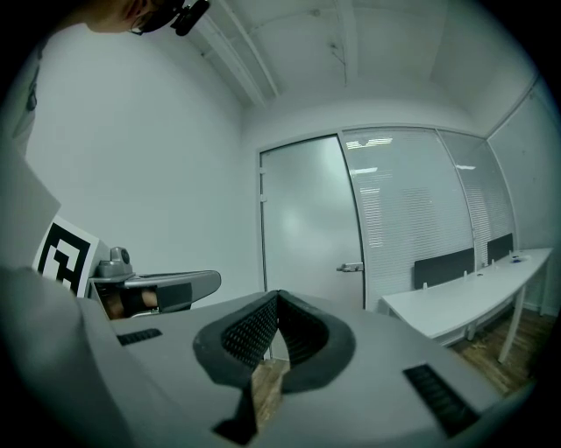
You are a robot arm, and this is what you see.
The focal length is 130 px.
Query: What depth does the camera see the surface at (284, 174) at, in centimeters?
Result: 129.1 cm.
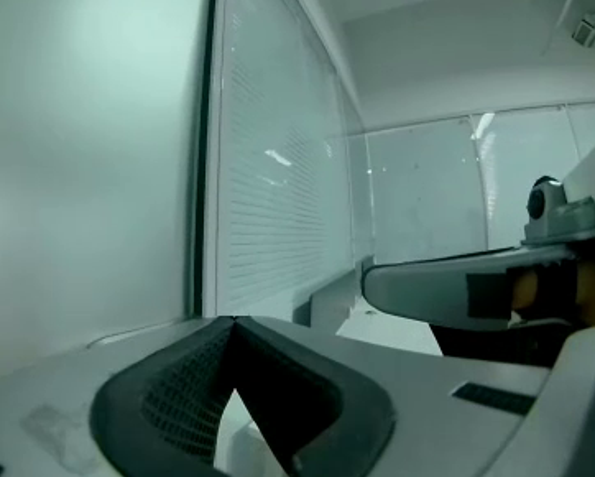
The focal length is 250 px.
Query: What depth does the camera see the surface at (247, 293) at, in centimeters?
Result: 53.5 cm.
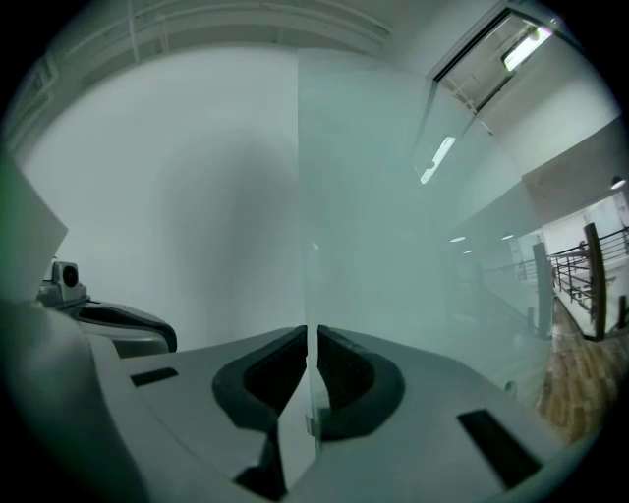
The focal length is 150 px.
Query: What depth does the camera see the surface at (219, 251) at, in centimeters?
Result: 17.6 cm.
